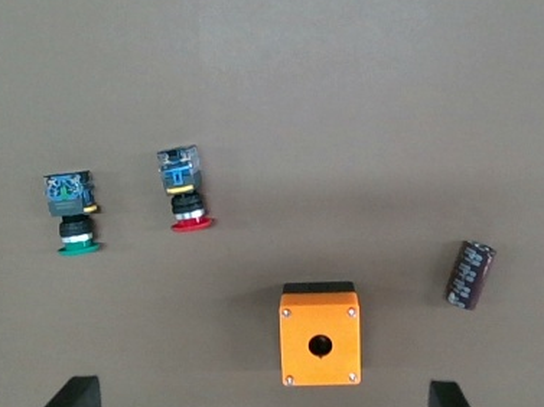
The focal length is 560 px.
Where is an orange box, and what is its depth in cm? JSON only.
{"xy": [321, 312], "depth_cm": 50.3}
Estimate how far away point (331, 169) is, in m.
0.540
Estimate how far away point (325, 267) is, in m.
0.559
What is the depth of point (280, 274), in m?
0.561
